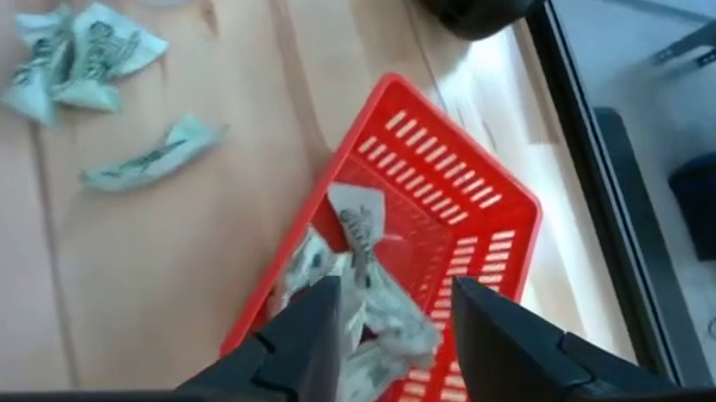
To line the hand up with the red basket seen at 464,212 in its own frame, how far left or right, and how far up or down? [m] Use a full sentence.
In the gripper's frame, pointing the fingers straight at the red basket seen at 464,212 calls for a shift of 0.05 meters right and 0.03 meters down.

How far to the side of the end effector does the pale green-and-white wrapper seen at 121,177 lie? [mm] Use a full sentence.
To be in line with the pale green-and-white wrapper seen at 121,177, the fingertips should slide 109 millimeters left.

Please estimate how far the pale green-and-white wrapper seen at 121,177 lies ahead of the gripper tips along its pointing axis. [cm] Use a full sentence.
The approach depth from the fingertips to the pale green-and-white wrapper seen at 121,177 is about 8 centimeters.

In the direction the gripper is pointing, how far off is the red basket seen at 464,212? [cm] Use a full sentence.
The axial distance from the jaws to the red basket seen at 464,212 is 15 centimeters.

